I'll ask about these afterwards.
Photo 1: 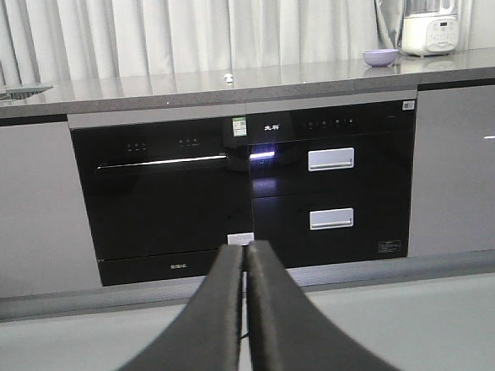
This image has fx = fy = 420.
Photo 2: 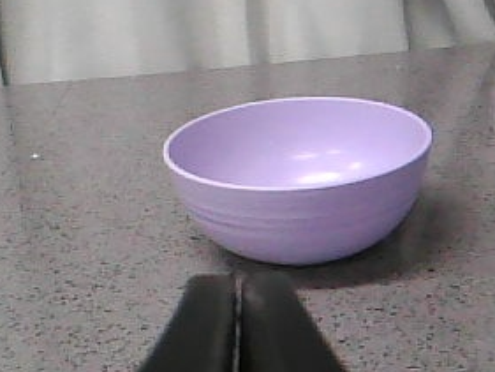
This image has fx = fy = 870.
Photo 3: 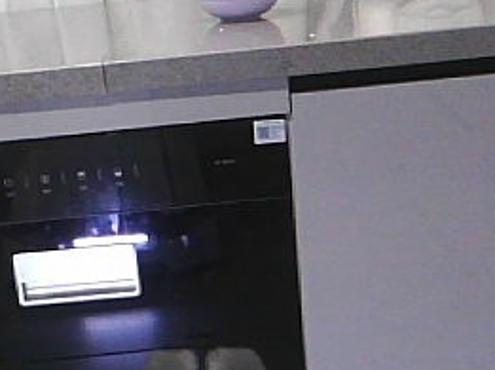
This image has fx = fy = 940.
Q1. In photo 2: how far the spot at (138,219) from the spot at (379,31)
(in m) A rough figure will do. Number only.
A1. 0.4

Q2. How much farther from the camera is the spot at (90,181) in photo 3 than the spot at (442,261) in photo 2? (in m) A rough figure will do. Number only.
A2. 0.8

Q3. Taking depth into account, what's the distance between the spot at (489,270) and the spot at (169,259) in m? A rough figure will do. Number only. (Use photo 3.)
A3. 0.4

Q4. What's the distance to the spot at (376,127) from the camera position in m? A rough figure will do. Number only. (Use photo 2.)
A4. 0.5

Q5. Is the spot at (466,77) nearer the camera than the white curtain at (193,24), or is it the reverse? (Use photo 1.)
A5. spot at (466,77)

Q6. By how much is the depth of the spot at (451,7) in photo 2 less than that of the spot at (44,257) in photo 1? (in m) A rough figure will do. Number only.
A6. 0.7

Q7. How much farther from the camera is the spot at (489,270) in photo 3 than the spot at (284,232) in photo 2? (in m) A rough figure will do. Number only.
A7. 0.9

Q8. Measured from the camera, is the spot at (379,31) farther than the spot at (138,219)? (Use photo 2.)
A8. Yes.

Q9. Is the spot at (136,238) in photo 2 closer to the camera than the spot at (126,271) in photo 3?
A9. Yes.

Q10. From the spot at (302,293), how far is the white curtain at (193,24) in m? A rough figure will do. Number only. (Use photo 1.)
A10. 2.0

